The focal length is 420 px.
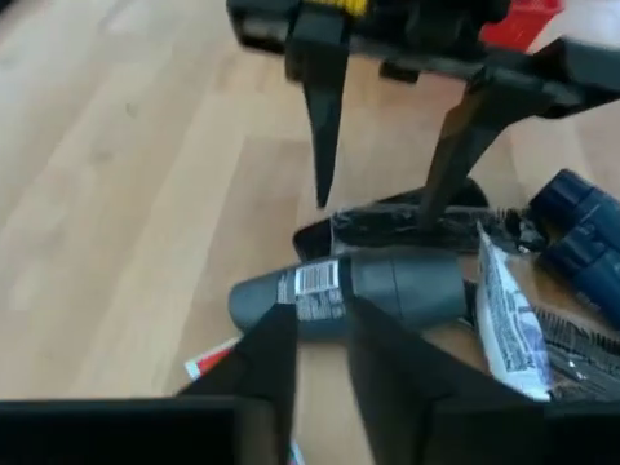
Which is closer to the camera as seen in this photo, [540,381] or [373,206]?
[540,381]

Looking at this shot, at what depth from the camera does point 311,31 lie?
18.7 cm

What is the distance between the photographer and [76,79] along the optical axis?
354 mm

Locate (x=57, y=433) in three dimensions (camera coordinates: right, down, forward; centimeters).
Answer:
(-2.2, 1.7, 3.4)

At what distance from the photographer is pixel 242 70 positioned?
0.361m

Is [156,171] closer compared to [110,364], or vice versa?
[110,364]

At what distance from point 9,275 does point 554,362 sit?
0.310m

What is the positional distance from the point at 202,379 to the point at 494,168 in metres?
0.282

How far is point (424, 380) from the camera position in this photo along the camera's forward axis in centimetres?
6.5

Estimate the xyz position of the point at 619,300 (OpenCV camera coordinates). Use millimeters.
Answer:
(152, 34, 216)

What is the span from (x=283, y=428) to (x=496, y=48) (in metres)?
0.208

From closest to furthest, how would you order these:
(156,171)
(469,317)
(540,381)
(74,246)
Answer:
(540,381), (469,317), (74,246), (156,171)

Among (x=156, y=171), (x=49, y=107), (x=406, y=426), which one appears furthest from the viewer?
(x=49, y=107)

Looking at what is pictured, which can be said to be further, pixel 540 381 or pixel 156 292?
pixel 156 292

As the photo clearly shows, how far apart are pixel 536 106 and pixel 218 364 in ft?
0.624

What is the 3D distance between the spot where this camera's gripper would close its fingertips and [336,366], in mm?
118

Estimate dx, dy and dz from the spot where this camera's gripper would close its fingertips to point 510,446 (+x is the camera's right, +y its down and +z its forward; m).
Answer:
(0.018, 0.001, -0.067)

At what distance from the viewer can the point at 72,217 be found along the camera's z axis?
10.50 inches

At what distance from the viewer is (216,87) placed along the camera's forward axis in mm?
347

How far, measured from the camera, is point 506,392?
0.063 m

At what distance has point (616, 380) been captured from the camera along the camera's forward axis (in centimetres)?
21.3

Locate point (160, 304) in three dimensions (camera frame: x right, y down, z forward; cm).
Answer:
(-8.6, 4.1, 23.3)

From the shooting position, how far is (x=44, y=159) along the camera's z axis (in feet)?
0.974

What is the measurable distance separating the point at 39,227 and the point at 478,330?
10.64 inches

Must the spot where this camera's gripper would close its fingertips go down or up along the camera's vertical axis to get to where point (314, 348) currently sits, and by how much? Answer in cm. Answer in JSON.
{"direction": "down", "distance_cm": 4.1}

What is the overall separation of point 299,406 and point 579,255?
6.48 inches

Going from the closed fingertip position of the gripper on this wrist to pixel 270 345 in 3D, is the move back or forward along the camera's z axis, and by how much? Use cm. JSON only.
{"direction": "back", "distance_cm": 3.4}
